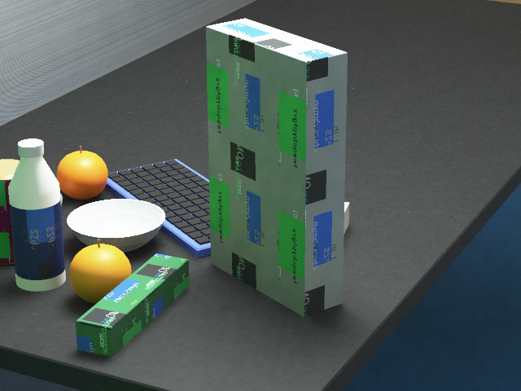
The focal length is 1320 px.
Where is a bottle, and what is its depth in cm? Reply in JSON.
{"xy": [36, 221], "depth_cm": 156.7}
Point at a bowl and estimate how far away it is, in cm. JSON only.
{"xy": [116, 223], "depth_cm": 176.3}
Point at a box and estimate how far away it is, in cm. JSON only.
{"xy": [132, 305], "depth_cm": 148.5}
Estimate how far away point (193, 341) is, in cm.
148.4
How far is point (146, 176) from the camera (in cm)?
190.3
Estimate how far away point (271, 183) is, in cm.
152.3
